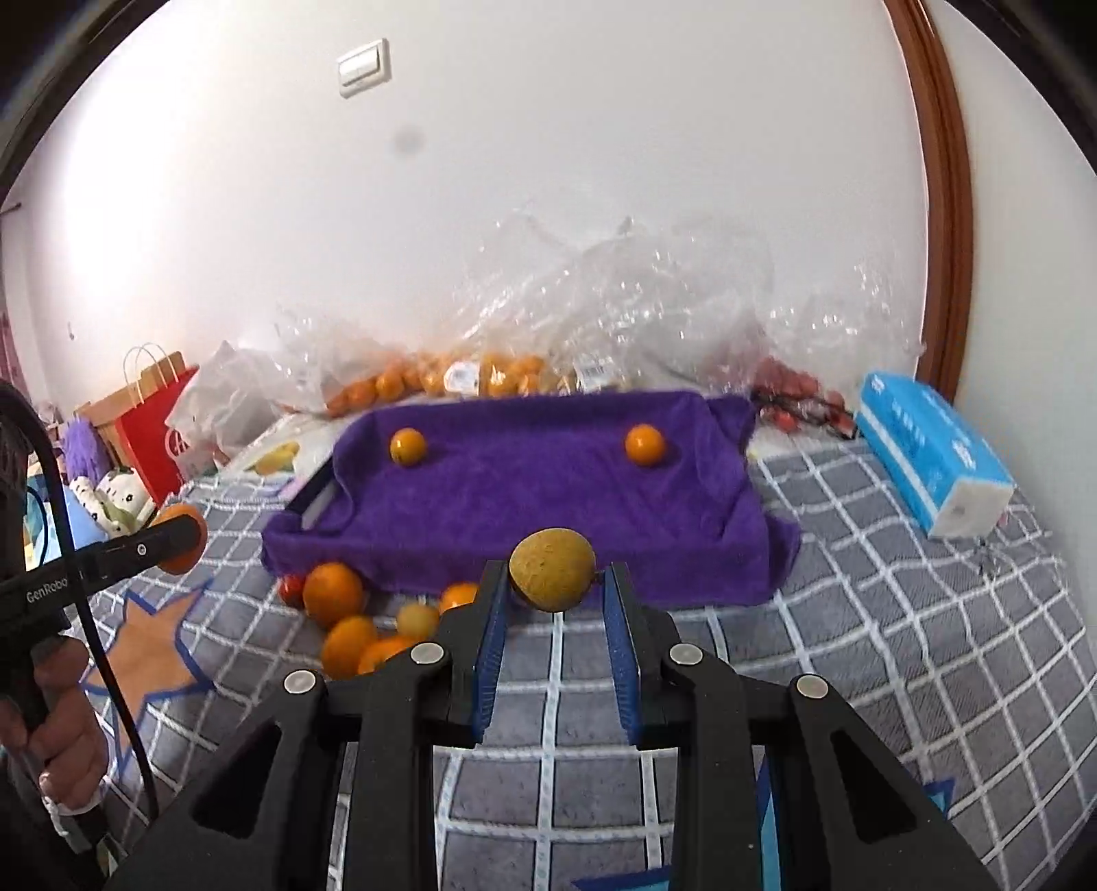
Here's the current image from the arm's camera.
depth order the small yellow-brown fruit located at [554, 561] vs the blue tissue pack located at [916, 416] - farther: The blue tissue pack
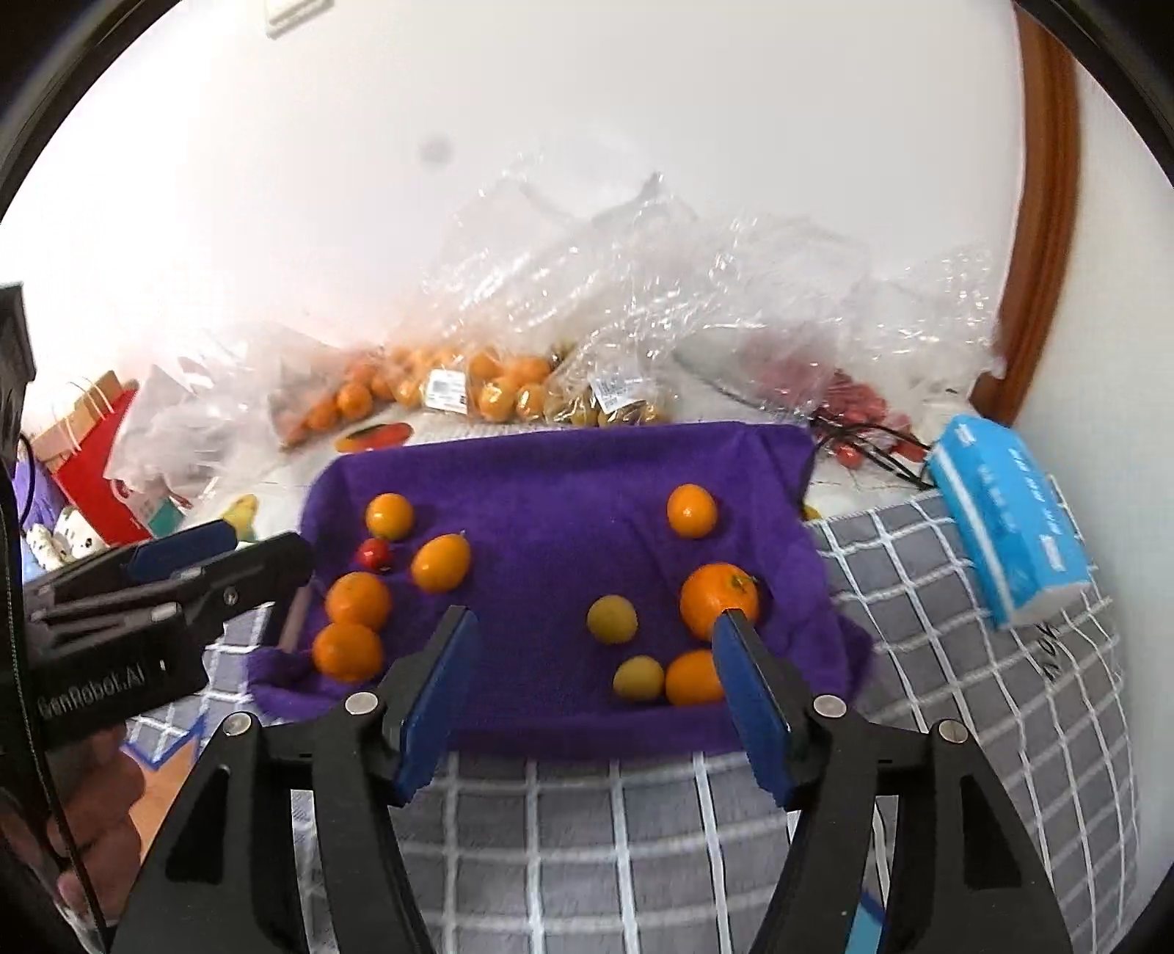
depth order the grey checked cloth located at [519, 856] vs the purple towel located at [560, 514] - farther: The purple towel
